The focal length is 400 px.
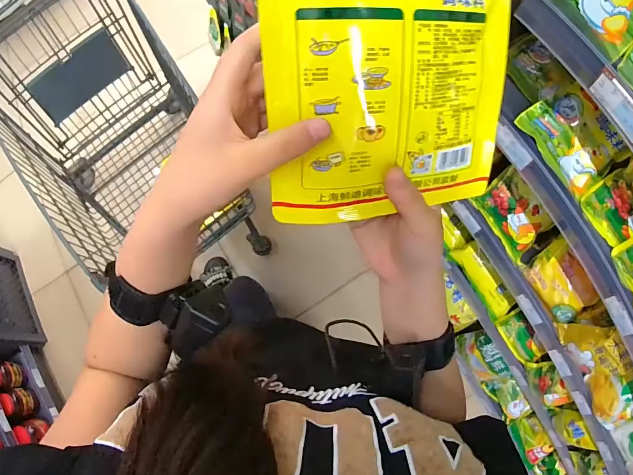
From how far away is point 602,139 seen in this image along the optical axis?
42.0 centimetres

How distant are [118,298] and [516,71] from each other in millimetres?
577

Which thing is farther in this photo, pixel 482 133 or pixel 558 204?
pixel 558 204

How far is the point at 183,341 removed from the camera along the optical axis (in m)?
0.305

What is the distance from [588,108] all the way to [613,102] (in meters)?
0.130

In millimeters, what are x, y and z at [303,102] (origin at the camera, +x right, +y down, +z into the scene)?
(-7, -76, 217)

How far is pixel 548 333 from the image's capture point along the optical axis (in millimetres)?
686

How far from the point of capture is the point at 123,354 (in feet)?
0.941

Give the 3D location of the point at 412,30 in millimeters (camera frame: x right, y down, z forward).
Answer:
(56, -114, 197)

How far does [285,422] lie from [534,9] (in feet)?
1.477

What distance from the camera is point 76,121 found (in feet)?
3.096

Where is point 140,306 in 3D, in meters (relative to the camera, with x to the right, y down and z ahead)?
(-0.125, 0.053, 0.266)

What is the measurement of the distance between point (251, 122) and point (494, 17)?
0.176 m

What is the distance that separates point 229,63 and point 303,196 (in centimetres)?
9.5

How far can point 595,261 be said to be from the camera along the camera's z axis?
1.521ft

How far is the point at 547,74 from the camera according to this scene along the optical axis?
18.82 inches

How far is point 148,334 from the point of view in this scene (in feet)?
0.962

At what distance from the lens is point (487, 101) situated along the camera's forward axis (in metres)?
0.246

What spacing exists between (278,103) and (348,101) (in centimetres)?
4.1
